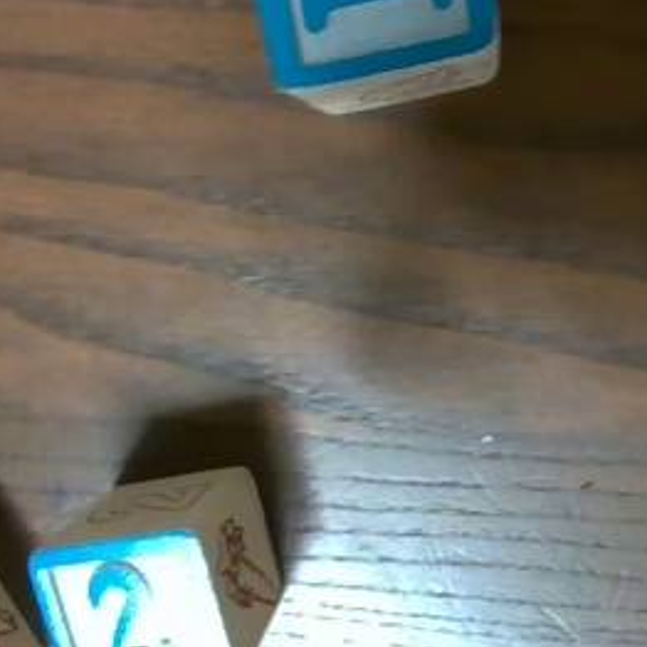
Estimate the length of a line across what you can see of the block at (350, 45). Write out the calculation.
Real size ≈ 2.9 cm
Edge pixels: (267, 45), (497, 45)
Apparent size = 497 - 267 = 230 px
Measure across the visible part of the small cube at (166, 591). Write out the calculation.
Real size ≈ 4.0 cm
Edge pixels: (46, 622), (276, 564)
Apparent size = sqrt((276 - 46)^2 + (622 - 564)^2) = 237 px
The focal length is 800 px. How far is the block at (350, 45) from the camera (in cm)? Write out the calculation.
Distance from the camera = focal length * real size / apparent size = 800 * 2.9 / 230 = 10.1 cm
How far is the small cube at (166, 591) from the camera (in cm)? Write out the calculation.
Distance from the camera = focal length * real size / apparent size = 800 * 4.0 / 237 = 13.5 cm
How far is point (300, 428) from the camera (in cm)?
14.8
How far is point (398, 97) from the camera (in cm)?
12.4
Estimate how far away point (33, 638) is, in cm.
16.5
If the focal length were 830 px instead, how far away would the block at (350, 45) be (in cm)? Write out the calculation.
Distance from the camera = focal length * real size / apparent size = 830 * 2.9 / 230 = 10.5 cm
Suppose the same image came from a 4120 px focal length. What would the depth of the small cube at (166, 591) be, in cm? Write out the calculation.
Distance from the camera = focal length * real size / apparent size = 4120 * 4.0 / 237 = 69.5 cm
